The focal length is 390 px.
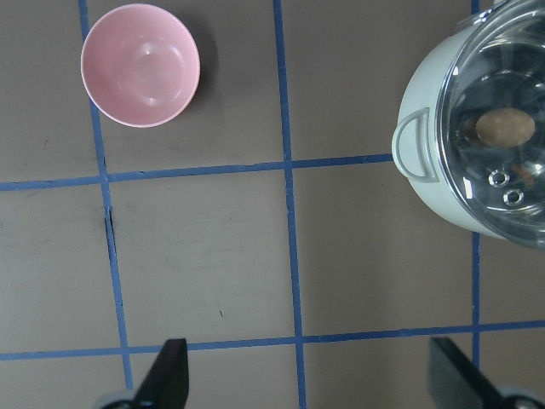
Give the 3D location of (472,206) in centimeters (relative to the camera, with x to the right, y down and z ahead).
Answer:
(19.0, 0.3, 38.2)

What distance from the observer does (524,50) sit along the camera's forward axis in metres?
0.430

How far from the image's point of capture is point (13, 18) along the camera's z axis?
48.8cm

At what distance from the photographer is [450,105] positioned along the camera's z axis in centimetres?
37.3

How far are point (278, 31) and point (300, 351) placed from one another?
1.375ft

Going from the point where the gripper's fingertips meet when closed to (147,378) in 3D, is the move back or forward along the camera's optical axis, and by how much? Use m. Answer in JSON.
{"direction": "back", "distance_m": 0.043}

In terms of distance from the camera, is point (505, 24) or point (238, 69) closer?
point (505, 24)

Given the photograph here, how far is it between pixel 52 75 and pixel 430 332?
0.598 metres

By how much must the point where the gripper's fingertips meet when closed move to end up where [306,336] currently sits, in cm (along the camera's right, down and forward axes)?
(2.9, 12.3, 37.6)

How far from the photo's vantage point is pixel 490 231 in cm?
38.7

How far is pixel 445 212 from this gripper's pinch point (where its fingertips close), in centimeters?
33.2

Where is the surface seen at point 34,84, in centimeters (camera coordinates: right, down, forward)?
(-30.7, -15.1, 49.8)

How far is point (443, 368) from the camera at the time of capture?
0.432 feet

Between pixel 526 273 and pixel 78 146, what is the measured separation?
24.00 inches

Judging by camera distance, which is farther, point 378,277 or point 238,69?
point 378,277

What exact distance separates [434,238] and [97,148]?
453 mm

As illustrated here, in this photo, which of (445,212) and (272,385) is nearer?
(445,212)

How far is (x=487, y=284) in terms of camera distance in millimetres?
523

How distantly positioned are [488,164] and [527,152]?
0.047 meters

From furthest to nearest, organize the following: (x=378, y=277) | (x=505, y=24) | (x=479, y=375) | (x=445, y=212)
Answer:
(x=378, y=277) → (x=445, y=212) → (x=505, y=24) → (x=479, y=375)

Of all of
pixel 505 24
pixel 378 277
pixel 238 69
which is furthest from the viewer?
pixel 378 277

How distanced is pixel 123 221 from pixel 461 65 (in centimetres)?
43.2

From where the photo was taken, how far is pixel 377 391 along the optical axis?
0.545 metres

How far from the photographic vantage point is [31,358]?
1.794ft

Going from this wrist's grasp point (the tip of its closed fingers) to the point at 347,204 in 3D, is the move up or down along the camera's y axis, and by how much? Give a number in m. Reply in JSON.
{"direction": "up", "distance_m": 0.058}

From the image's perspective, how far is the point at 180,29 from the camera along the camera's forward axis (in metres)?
0.446

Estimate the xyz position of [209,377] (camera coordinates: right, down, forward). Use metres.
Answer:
(-0.093, 0.242, 0.547)
